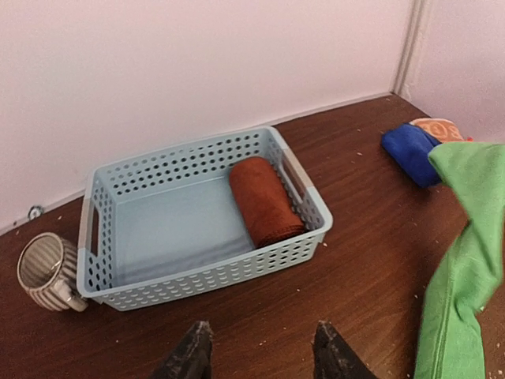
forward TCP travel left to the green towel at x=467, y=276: 115mm
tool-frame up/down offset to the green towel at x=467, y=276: down: 94mm
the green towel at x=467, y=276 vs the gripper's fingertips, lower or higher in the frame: higher
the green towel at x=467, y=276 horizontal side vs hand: right
